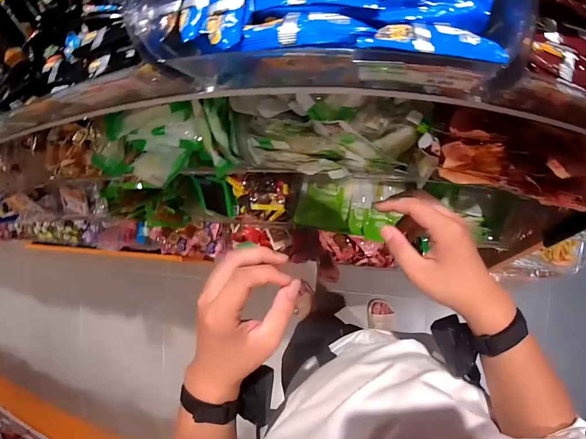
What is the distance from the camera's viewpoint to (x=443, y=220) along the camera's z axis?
305 millimetres

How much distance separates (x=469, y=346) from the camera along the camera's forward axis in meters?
0.32

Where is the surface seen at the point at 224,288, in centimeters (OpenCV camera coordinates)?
(-5.6, 5.5, 27.6)

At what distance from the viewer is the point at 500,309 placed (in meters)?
0.29

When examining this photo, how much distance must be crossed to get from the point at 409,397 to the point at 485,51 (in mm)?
310

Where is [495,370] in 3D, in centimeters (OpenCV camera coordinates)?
(21.5, 15.1, 29.7)

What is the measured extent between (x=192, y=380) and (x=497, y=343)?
0.31 m

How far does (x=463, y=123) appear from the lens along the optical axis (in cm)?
36.2

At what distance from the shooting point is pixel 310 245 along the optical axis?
3.169 feet

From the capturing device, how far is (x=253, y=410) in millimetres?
344

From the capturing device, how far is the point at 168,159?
0.50m

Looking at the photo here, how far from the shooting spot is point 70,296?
1765 millimetres

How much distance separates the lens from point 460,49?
182 mm

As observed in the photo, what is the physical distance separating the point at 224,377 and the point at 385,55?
0.962 ft

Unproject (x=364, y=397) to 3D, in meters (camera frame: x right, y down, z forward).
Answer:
(0.071, 0.173, 0.306)

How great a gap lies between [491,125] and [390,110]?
118mm
